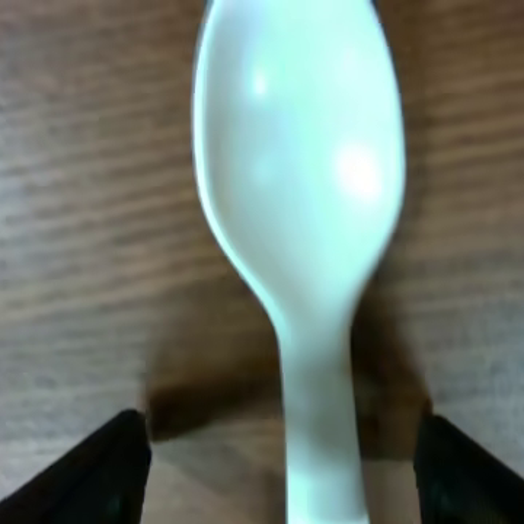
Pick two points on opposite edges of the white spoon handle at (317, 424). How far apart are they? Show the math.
Physical size ≈ 1.3 cm
Edge pixels: (286, 426), (355, 423)
Apparent size = √((355 − 286)² + (426 − 423)²) = 69 px
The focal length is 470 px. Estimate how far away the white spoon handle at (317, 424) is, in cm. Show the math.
Distance from the camera = focal length × physical size / apparent size = 470 × 1.3 / 69 = 8.9 cm
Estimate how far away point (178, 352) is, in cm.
9.6
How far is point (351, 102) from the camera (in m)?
0.077
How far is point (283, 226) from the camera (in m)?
0.081
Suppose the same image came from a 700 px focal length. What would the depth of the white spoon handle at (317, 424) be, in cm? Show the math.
Distance from the camera = focal length × physical size / apparent size = 700 × 1.3 / 69 = 13.2 cm
